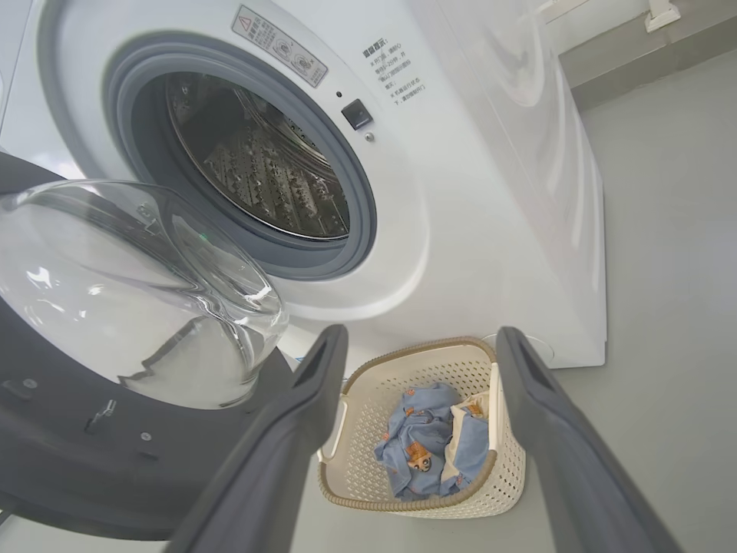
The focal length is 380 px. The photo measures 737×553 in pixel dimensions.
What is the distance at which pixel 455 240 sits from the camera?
40.0 cm

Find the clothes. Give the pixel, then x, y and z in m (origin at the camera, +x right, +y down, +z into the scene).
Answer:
(418, 445), at (0.073, 0.250, 0.536)

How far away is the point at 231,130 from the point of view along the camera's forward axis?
2.522 ft

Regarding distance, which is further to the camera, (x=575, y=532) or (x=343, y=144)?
(x=343, y=144)

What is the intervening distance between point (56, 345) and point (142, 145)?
32.4 centimetres

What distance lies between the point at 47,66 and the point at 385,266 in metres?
0.42

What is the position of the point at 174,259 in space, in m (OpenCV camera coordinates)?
(-0.188, -0.016, 0.391)

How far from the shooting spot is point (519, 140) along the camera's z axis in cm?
37.5

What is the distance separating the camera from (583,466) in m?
0.06

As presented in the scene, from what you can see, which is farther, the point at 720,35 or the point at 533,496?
the point at 720,35

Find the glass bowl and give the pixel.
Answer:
(119, 292)

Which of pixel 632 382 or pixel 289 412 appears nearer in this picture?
pixel 289 412

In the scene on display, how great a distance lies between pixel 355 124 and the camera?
36.2cm

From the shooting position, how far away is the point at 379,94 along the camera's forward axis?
1.027 feet

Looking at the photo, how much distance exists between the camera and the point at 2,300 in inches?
10.32

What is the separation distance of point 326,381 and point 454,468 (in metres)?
0.46

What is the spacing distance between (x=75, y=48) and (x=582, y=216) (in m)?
0.64

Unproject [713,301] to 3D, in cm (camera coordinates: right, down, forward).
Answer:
(47.4, 3.2, 46.0)

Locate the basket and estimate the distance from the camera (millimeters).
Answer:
[418, 504], 408 millimeters

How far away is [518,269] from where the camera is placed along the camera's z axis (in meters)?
0.40
